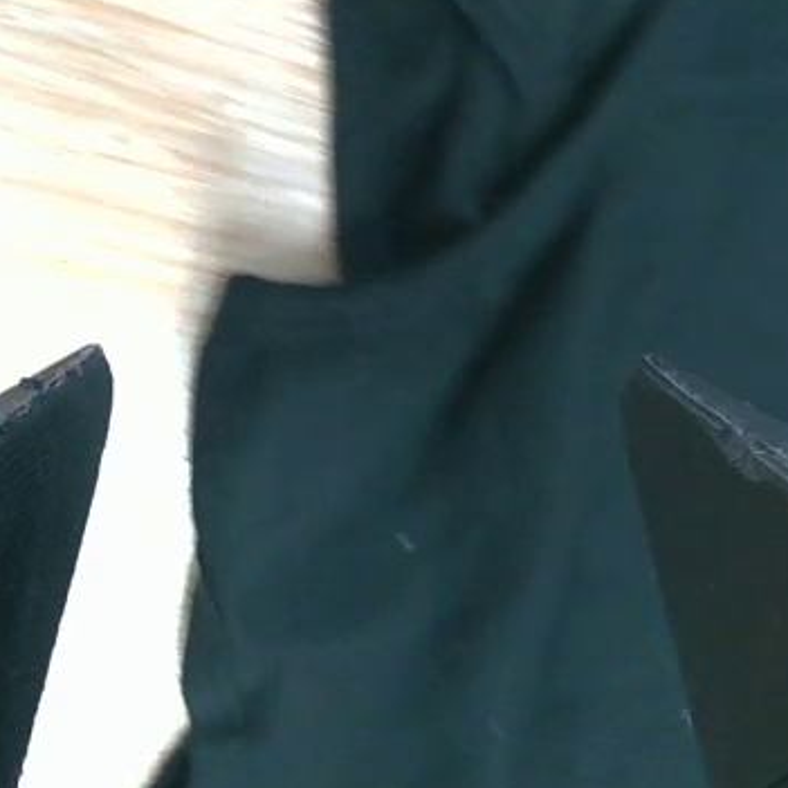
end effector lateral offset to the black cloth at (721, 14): 9.6 centimetres right
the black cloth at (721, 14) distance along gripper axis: 12.8 centimetres
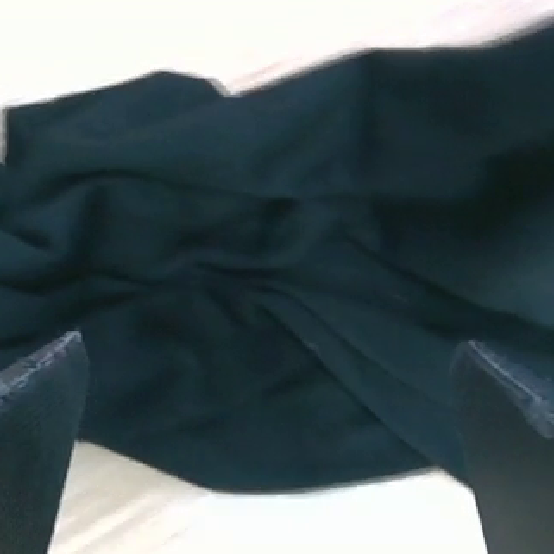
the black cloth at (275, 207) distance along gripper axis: 10.9 centimetres
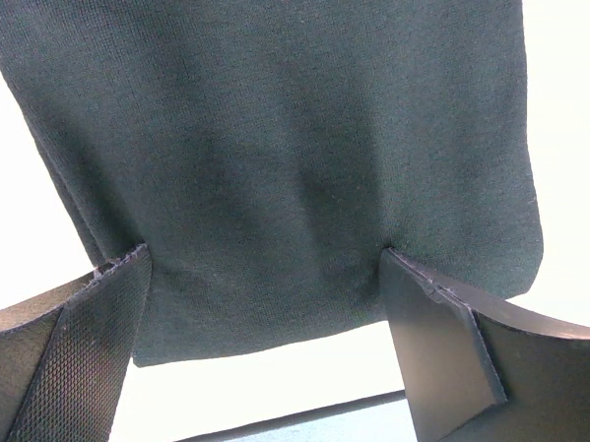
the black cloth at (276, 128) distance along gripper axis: 1.7 centimetres
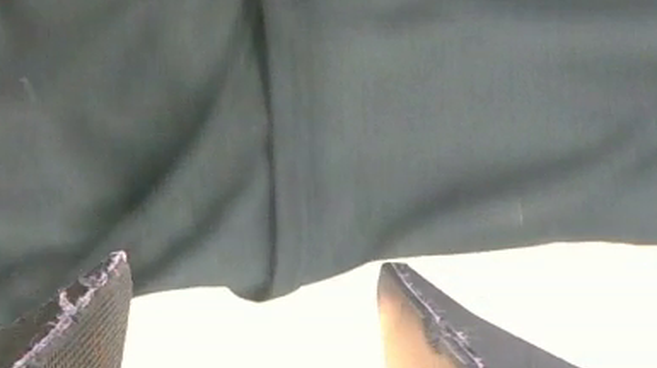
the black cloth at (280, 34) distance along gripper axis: 10.7 centimetres
